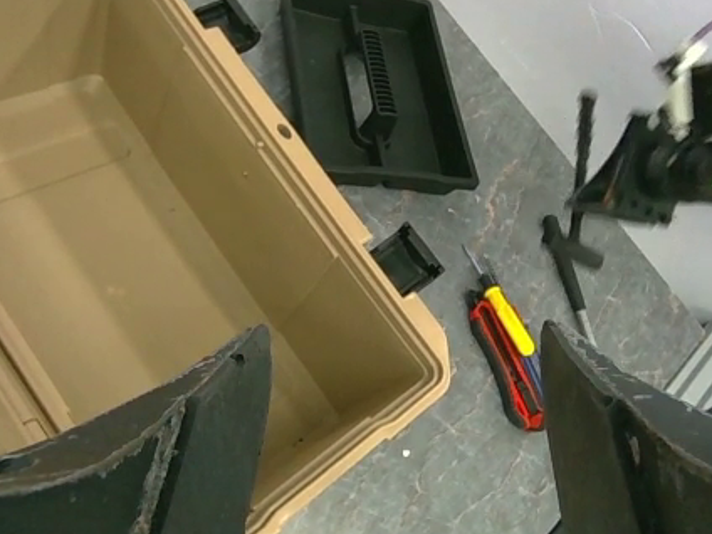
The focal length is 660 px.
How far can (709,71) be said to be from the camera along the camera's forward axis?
495 millimetres

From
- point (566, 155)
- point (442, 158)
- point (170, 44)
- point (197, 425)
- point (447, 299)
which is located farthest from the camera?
point (566, 155)

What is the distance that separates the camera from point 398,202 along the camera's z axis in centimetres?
73.7

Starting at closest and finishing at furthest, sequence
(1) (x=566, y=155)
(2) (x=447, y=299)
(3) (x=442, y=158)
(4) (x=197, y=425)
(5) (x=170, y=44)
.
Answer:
1. (4) (x=197, y=425)
2. (5) (x=170, y=44)
3. (2) (x=447, y=299)
4. (3) (x=442, y=158)
5. (1) (x=566, y=155)

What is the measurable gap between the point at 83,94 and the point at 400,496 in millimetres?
475

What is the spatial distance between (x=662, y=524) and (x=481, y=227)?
0.71m

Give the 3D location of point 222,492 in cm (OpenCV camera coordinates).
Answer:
(-2.2, 3.8, 11.3)

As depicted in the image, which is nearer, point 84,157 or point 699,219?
point 84,157

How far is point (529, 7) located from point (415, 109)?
0.24 m

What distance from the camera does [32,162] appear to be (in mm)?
593

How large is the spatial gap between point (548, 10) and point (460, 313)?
445 mm

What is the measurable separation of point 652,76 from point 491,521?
22.24 inches

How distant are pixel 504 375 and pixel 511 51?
497mm

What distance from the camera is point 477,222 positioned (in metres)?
0.77

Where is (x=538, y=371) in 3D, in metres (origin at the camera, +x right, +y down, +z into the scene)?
(0.194, 0.111, 0.687)

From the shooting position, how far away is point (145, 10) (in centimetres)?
53.2

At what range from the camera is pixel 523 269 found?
30.11 inches

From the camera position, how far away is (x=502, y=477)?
638 mm

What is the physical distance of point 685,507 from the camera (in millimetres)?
68

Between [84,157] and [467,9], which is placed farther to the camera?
[467,9]

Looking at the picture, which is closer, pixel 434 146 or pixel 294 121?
pixel 294 121

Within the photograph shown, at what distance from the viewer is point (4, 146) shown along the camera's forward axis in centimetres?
58.9

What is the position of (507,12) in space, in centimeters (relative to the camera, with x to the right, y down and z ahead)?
(21.3, -35.7, 90.0)
